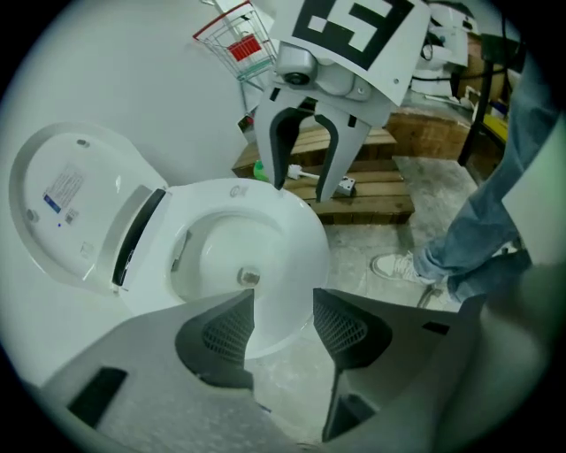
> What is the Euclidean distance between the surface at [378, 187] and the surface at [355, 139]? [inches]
23.5 inches
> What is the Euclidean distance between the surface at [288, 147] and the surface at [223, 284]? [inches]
18.1 inches
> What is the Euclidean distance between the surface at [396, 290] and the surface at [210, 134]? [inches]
48.3 inches
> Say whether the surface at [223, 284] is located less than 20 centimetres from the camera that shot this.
no
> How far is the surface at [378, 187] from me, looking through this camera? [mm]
543 millimetres
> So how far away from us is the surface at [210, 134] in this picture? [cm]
66.2 centimetres
